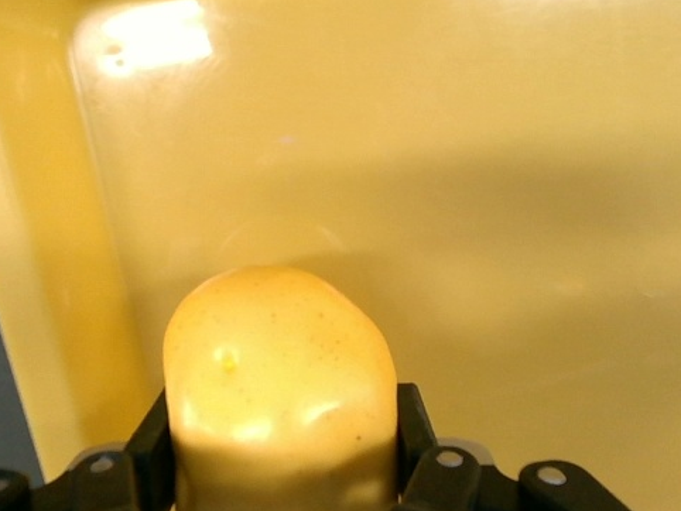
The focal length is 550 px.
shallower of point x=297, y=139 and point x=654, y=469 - point x=297, y=139
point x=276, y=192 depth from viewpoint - 17 cm
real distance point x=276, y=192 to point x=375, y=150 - 3 cm
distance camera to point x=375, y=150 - 17 cm
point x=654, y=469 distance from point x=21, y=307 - 22 cm
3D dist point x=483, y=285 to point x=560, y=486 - 9 cm
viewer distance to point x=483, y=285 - 19 cm
